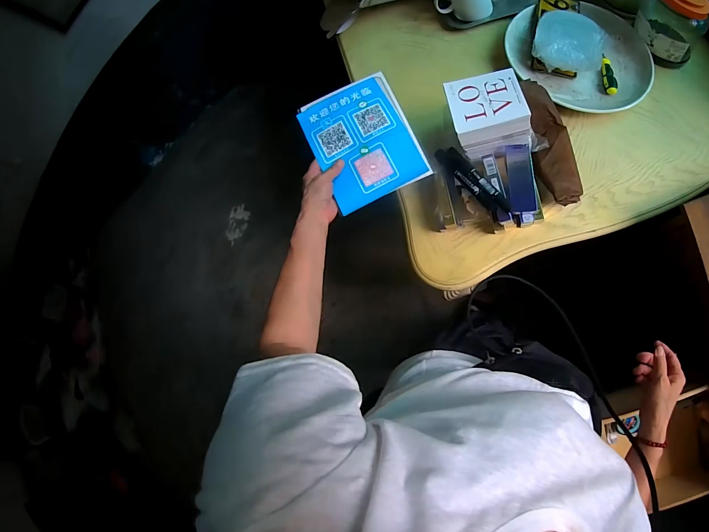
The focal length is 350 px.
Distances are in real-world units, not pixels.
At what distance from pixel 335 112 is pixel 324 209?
176mm

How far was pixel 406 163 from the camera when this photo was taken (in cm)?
51.0

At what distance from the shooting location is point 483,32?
1.938 ft

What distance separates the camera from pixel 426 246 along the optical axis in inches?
23.91

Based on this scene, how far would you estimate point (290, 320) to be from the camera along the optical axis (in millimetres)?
410

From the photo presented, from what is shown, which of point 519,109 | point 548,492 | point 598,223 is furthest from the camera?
point 598,223

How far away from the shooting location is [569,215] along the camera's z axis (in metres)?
0.497

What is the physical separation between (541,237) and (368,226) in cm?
97.3

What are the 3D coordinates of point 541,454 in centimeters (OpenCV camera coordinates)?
(12.0, 12.9, 18.3)

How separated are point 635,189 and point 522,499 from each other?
0.558 m

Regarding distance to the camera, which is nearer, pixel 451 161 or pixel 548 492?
pixel 548 492

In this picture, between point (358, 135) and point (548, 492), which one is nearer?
point (548, 492)

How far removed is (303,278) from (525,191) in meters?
0.352

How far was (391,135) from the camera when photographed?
0.516 m

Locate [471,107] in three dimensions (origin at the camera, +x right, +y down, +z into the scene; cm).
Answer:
(16.0, -23.5, 44.8)

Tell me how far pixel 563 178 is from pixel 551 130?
0.327 feet

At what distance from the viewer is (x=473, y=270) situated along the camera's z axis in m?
0.566

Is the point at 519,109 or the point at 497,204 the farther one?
the point at 497,204

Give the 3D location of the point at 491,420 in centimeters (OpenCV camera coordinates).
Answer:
(9.0, 10.7, 20.7)

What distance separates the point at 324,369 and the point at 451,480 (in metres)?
0.146

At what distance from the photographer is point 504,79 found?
428 millimetres

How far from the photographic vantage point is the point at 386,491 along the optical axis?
147 mm

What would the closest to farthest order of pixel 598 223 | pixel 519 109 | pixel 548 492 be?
pixel 548 492
pixel 519 109
pixel 598 223
